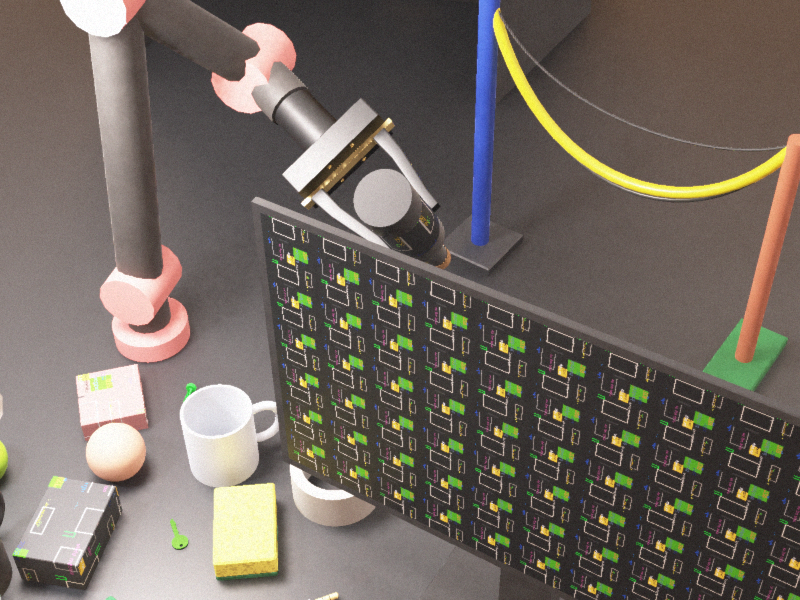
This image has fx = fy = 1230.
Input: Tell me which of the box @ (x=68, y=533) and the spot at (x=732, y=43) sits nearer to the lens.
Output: I'd say the box @ (x=68, y=533).
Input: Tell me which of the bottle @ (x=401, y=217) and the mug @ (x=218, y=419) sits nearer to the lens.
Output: I'd say the bottle.
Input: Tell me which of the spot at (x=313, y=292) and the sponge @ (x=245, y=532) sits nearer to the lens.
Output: I'd say the spot at (x=313, y=292).
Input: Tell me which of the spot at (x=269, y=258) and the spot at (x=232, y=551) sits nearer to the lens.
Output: I'd say the spot at (x=269, y=258).
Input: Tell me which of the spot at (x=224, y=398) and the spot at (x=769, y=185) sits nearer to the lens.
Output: I'd say the spot at (x=224, y=398).
